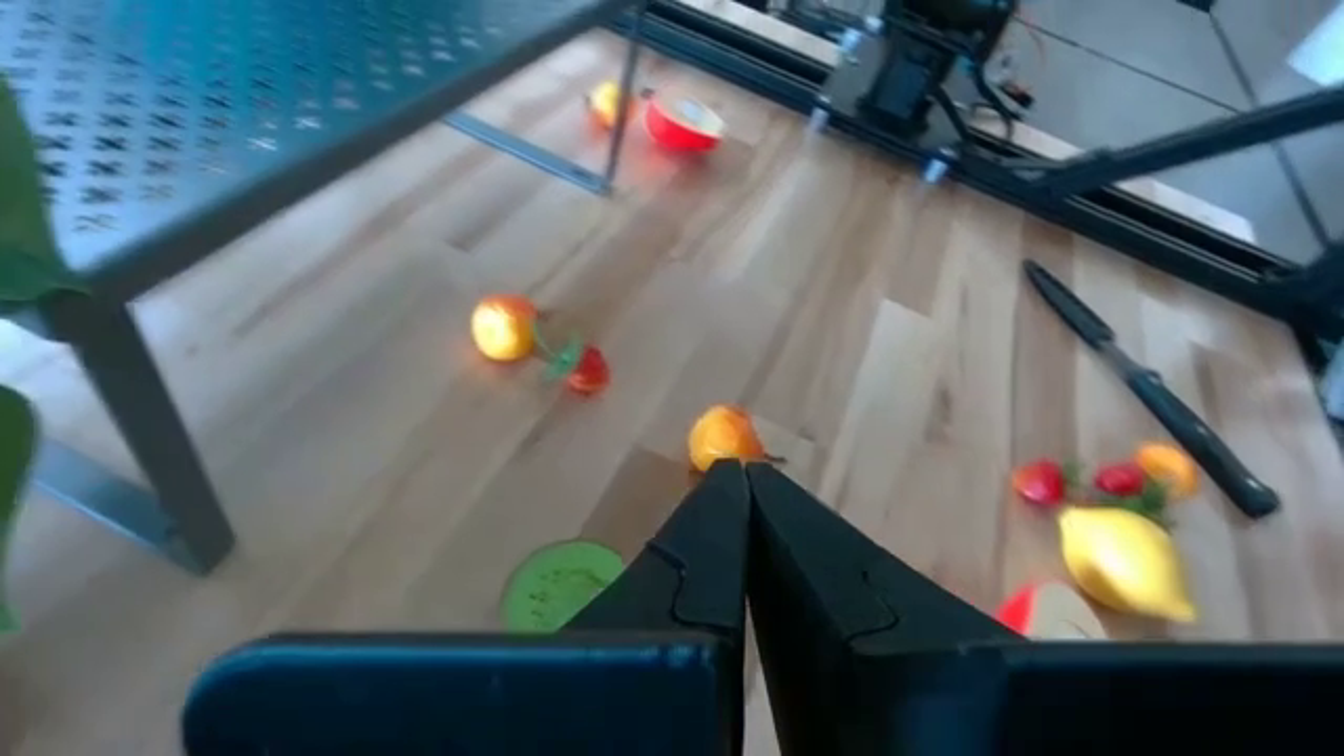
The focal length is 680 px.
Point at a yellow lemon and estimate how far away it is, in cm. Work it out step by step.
Position in the image: (1122, 559)
Endpoints: (1118, 610), (1136, 515)
Apparent span = sqrt((1136 - 1118)^2 + (610 - 515)^2) = 97 px
Actual span ≈ 4.3 cm
Distance = focal length * actual span / apparent span = 680 * 4.3 / 97 = 30.1 cm
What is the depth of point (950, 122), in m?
0.579
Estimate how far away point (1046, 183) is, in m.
0.552
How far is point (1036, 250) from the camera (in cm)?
52.9
